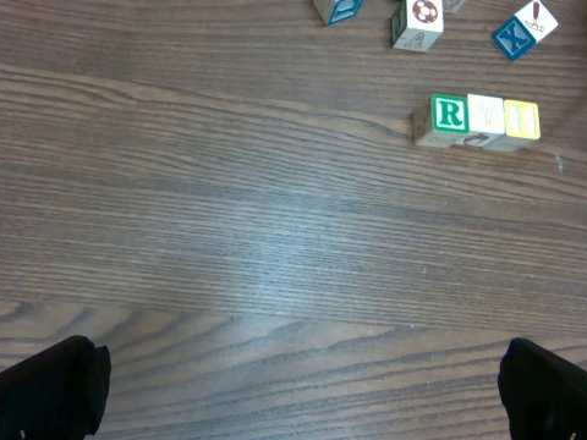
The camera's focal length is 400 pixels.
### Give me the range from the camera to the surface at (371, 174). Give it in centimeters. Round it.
31 centimeters

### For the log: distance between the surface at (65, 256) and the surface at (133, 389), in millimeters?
98 millimeters

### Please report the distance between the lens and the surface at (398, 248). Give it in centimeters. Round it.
30 centimeters

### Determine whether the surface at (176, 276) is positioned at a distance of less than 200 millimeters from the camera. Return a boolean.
False

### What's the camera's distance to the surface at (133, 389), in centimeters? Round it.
25 centimeters

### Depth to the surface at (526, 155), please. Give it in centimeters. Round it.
34 centimeters

